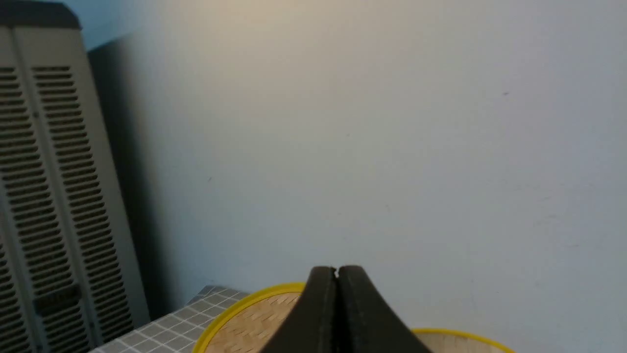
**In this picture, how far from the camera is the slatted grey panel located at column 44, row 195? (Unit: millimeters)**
817 millimeters

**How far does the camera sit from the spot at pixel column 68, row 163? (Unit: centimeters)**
84.7 centimeters

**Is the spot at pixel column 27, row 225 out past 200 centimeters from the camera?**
nope

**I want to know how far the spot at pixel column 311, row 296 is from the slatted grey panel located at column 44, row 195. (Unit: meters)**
0.880 meters

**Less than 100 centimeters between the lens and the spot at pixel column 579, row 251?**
yep

